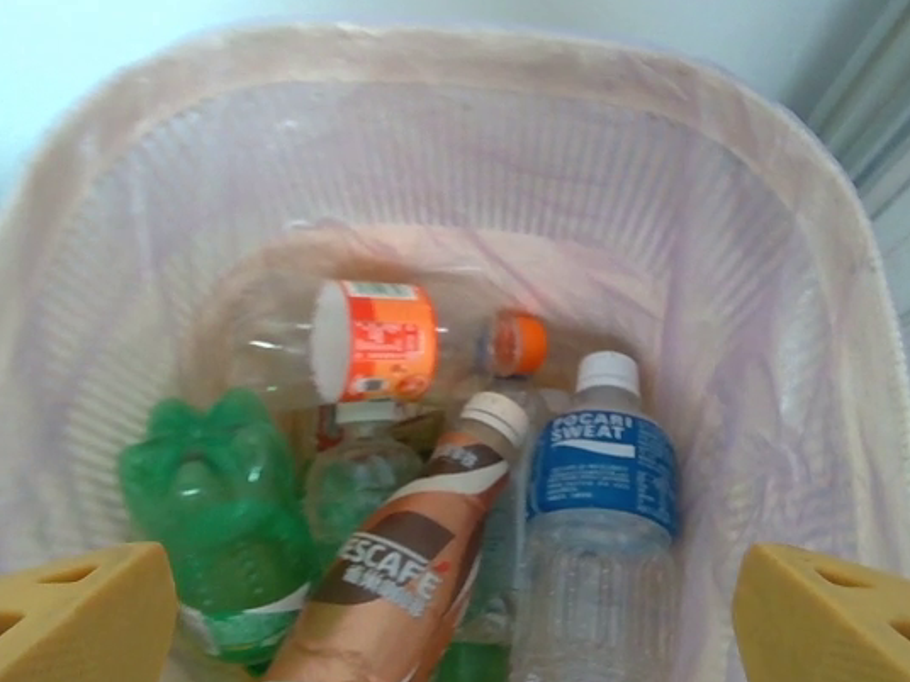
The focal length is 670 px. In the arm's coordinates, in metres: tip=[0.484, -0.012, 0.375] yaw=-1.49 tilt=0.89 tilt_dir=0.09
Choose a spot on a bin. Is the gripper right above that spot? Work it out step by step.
Bin: at (652, 206)
Going straight down, the gripper lands at: (459, 615)
Error right in the picture ≈ 0.074 m
Error up in the picture ≈ 0.142 m
Picture right, in the arm's axes = (cos(yaw), sin(yaw)) = (cos(-1.49), sin(-1.49)) = (0.081, -0.997)
Picture up, in the arm's axes = (-sin(yaw), cos(yaw)) = (0.997, 0.081)
Move = error right × picture right + error up × picture up = 0.074 × (0.081, -0.997) + 0.142 × (0.997, 0.081) = (0.148, -0.062) m
Goal = tip + move = (0.484, -0.012) + (0.148, -0.062) = (0.632, -0.074) m
Distance to move = √(0.148² + (-0.062)²) = 0.160 m
Lined up (within 0.02 m)? 0.160 ≥ 0.02, so no
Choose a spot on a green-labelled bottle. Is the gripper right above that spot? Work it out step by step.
Green-labelled bottle: at (207, 482)
Going straight down, the gripper lands at: (459, 615)
Error right in the picture ≈ -0.087 m
Error up in the picture ≈ 0.040 m
Picture right, in the arm's axes = (cos(yaw), sin(yaw)) = (cos(-1.49), sin(-1.49)) = (0.081, -0.997)
Picture up, in the arm's axes = (-sin(yaw), cos(yaw)) = (0.997, 0.081)
Move = error right × picture right + error up × picture up = -0.087 × (0.081, -0.997) + 0.040 × (0.997, 0.081) = (0.033, 0.090) m
Goal = tip + move = (0.484, -0.012) + (0.033, 0.090) = (0.517, 0.078) m
Distance to move = √(0.033² + 0.090²) = 0.096 m
Lined up (within 0.02 m)? 0.096 ≥ 0.02, so no
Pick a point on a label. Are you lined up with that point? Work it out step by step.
Label: at (608, 460)
Going straight down, the gripper lands at: (459, 615)
Error right in the picture ≈ 0.063 m
Error up in the picture ≈ 0.061 m
Picture right, in the arm's axes = (cos(yaw), sin(yaw)) = (cos(-1.49), sin(-1.49)) = (0.081, -0.997)
Picture up, in the arm's axes = (-sin(yaw), cos(yaw)) = (0.997, 0.081)
Move = error right × picture right + error up × picture up = 0.063 × (0.081, -0.997) + 0.061 × (0.997, 0.081) = (0.066, -0.058) m
Goal = tip + move = (0.484, -0.012) + (0.066, -0.058) = (0.550, -0.070) m
Distance to move = √(0.066² + (-0.058)²) = 0.088 m
Lined up (within 0.02 m)? 0.088 ≥ 0.02, so no
